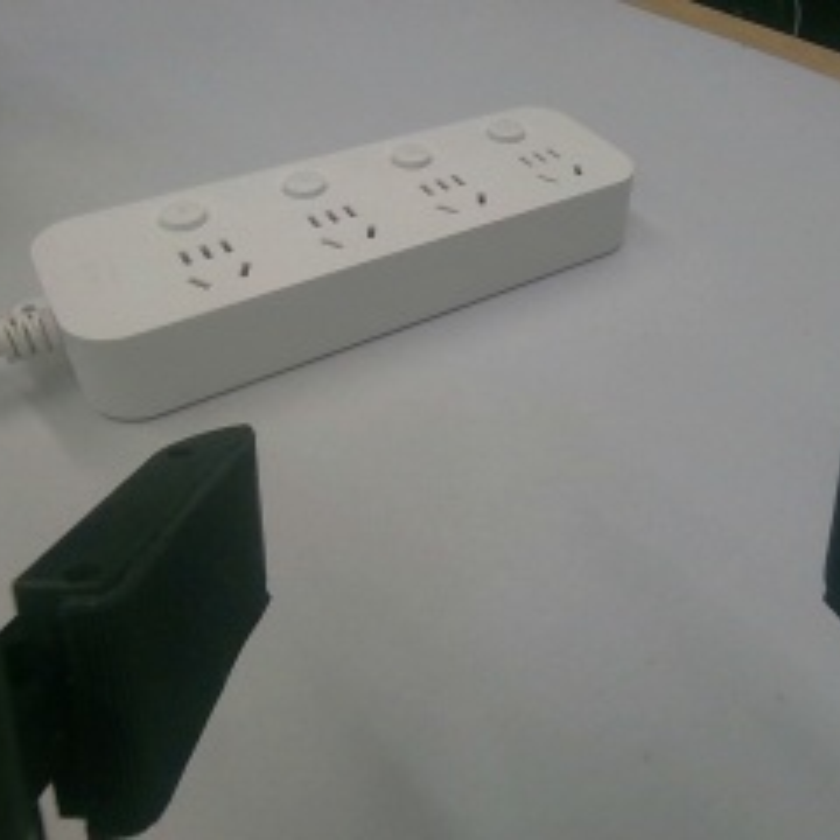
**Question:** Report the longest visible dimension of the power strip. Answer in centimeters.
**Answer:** About 19.5 cm

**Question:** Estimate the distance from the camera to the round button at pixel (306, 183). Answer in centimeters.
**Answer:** About 26.2 cm

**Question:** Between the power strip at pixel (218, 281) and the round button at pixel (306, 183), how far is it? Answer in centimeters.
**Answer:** About 5.9 cm

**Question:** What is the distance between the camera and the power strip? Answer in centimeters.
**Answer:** About 22.3 cm

